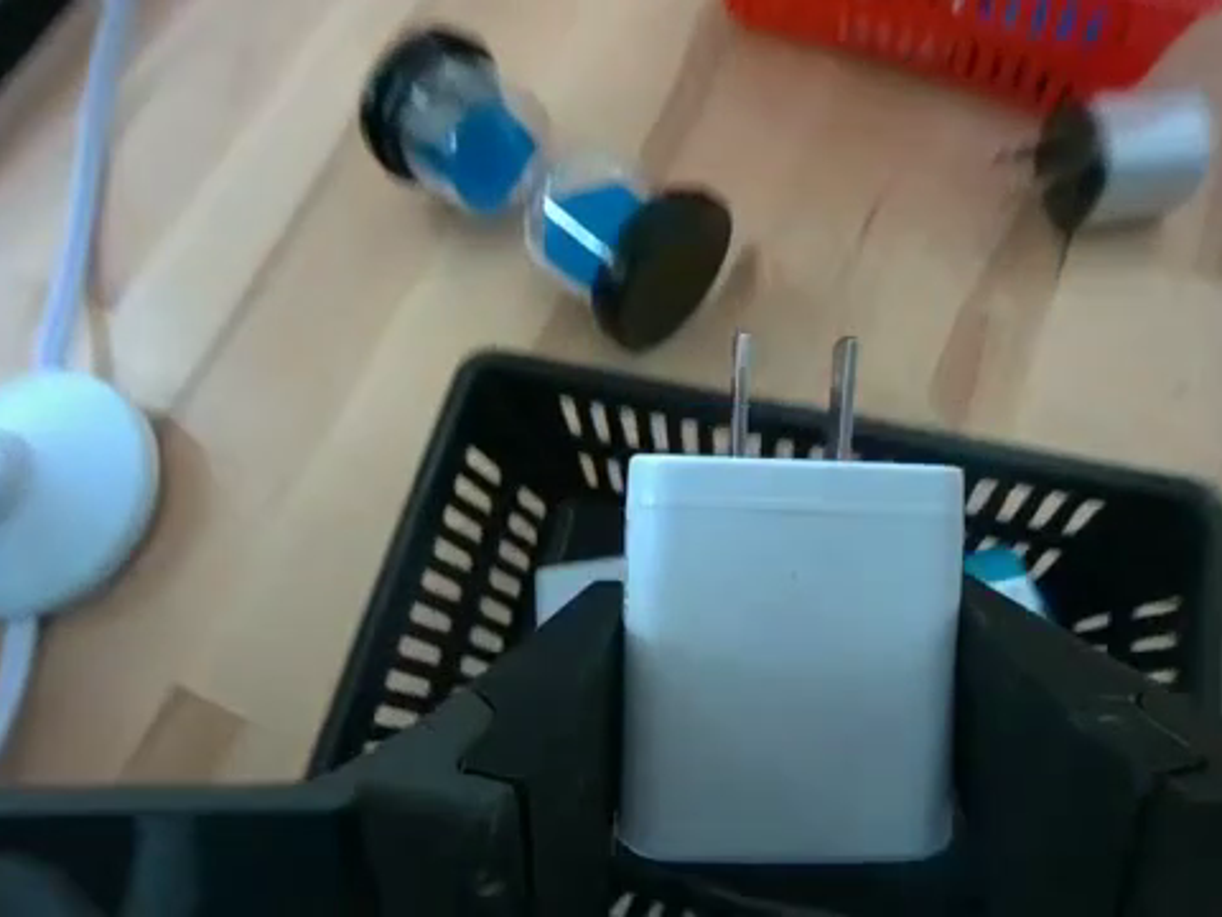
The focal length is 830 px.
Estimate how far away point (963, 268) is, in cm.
23.5
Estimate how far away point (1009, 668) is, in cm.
8.0
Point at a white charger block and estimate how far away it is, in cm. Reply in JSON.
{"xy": [793, 556], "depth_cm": 8.9}
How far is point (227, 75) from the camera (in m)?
0.285
